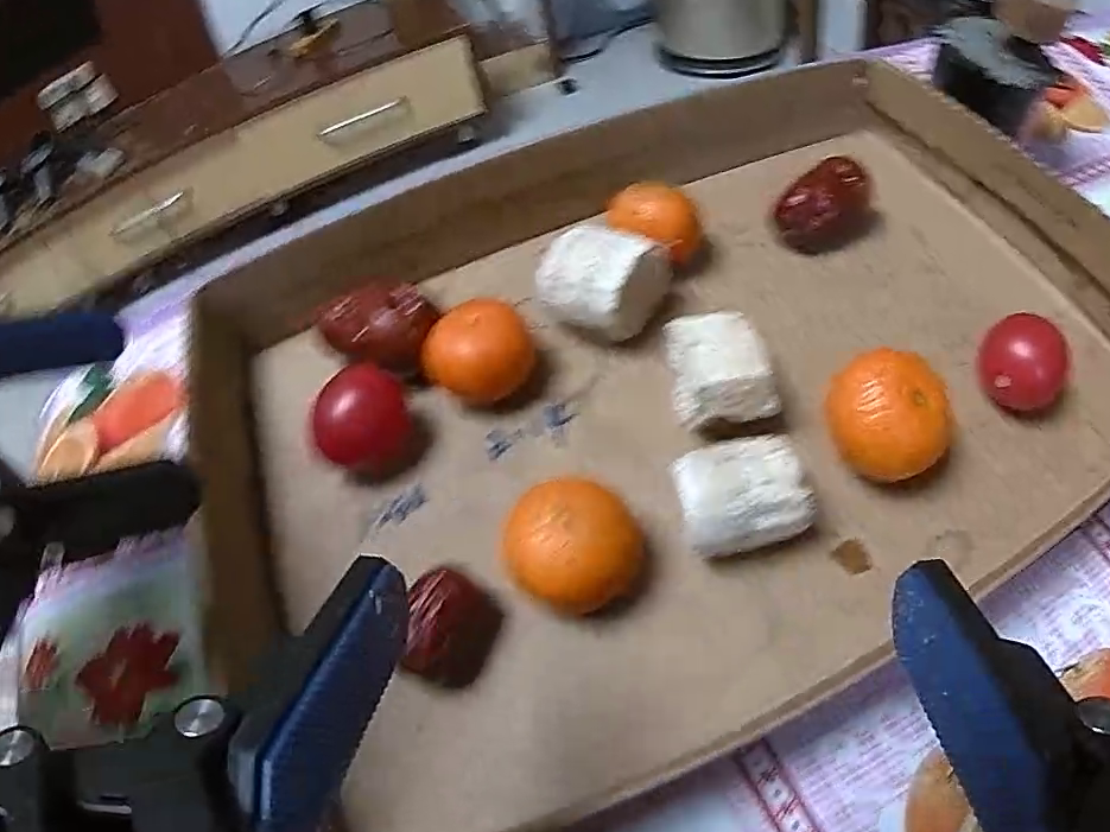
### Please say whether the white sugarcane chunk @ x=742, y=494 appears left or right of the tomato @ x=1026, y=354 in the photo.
Left

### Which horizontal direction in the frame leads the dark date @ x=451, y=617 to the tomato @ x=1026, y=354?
Right

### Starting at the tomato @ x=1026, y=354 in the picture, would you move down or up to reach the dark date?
Down

